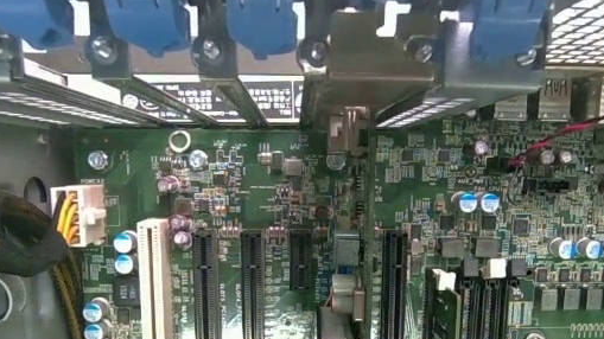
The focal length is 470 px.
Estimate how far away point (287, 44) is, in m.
0.082
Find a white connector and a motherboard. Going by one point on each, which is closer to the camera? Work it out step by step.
White connector: pixel (89, 215), depth ≈ 18.1 cm
Motherboard: pixel (522, 286), depth ≈ 21.1 cm
Comparison: 18.1 < 21.1
Closer: white connector
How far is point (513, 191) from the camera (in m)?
0.206
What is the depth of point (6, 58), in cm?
8.7
